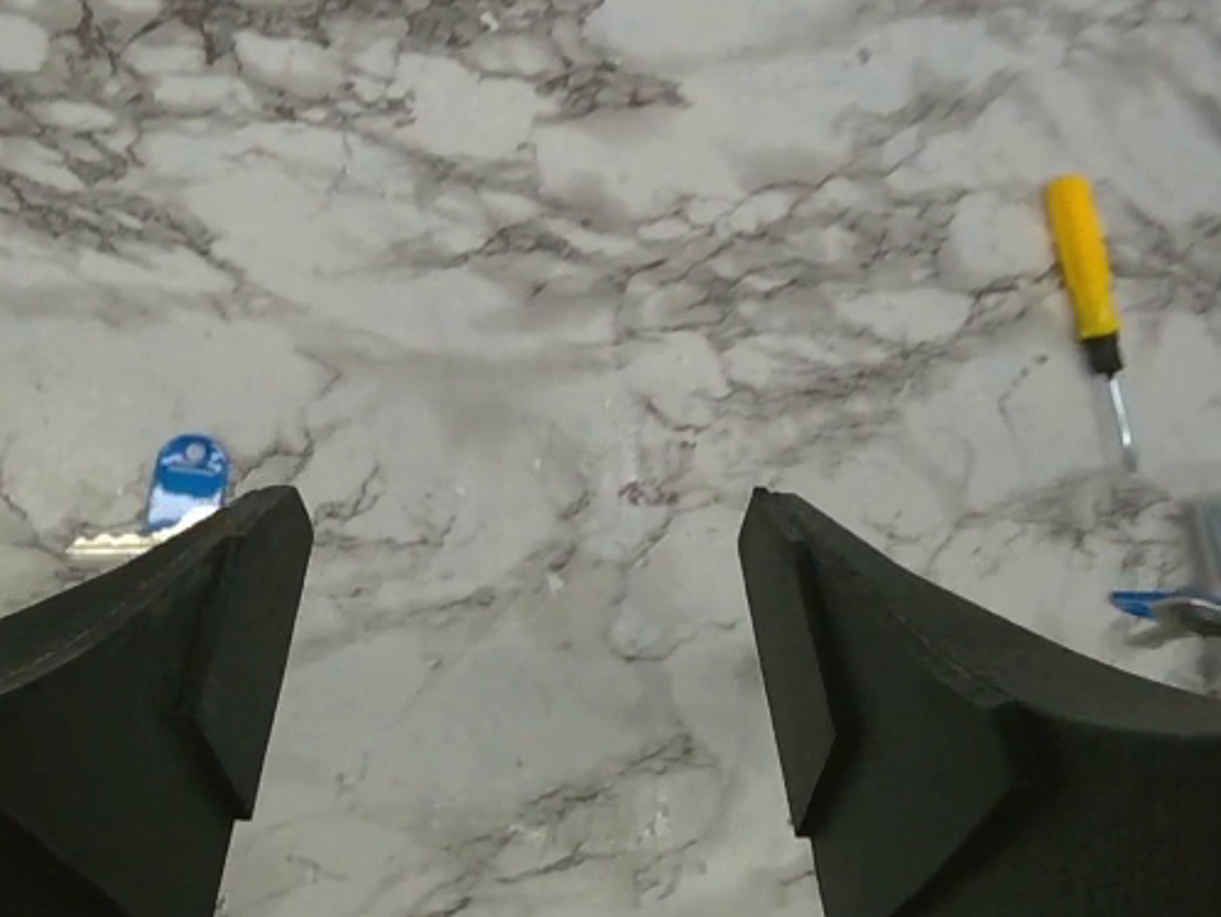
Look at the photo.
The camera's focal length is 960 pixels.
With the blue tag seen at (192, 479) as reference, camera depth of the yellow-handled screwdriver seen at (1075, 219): farther.
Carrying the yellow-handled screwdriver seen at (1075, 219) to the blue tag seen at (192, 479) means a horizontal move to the left in the frame.
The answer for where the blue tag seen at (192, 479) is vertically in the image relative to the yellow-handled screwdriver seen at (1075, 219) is down.
